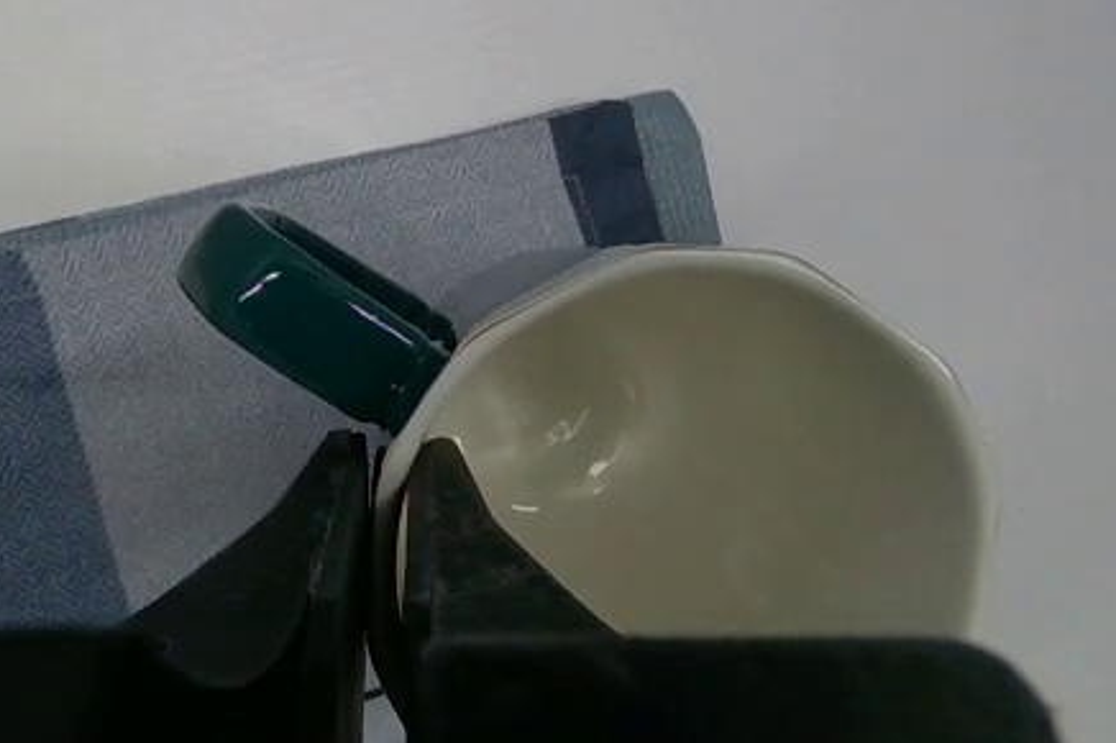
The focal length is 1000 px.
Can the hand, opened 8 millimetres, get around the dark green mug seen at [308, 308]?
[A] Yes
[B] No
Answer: [B] No
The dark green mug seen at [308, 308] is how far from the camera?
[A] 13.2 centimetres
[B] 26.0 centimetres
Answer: [A] 13.2 centimetres
